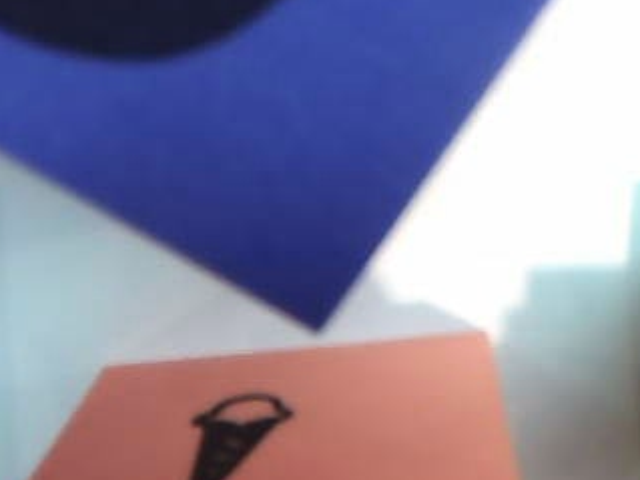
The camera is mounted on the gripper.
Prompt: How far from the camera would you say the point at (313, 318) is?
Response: 6.3 cm

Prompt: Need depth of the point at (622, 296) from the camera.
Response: 11.3 cm

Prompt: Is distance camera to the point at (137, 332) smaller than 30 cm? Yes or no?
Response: yes

